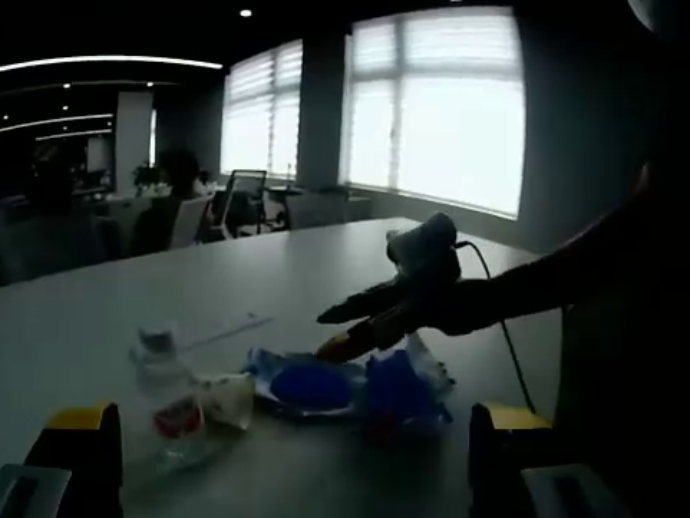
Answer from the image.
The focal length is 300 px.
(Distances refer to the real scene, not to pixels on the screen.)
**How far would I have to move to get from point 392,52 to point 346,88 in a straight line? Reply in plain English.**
Roughly 0.57 m in a straight line.

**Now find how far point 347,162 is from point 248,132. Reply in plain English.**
roughly 1.71 m

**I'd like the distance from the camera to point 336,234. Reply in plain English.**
Around 1.22 m.

